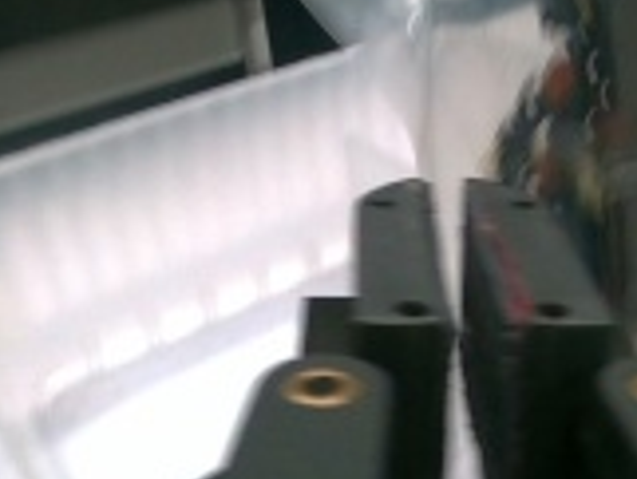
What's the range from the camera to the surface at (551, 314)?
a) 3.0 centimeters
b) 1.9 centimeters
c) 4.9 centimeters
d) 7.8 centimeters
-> d
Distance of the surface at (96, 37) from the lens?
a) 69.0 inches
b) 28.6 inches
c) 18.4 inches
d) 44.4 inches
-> a
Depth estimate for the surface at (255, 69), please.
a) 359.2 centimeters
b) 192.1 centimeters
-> b
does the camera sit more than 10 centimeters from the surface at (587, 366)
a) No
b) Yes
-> a
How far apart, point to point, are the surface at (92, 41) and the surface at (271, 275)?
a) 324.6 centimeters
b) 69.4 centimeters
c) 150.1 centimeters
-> c
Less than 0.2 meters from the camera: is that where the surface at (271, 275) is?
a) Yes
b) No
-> b
